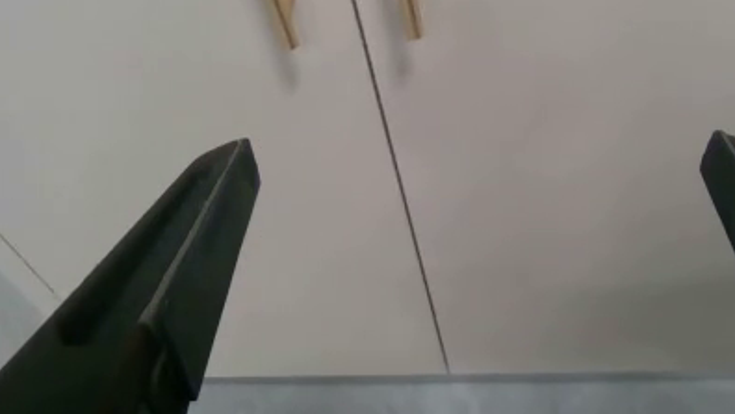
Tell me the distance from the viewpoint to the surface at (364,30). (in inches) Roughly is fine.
Around 15 in
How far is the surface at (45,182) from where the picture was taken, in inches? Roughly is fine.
Around 21 in
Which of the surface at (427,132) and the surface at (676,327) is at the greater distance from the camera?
The surface at (676,327)
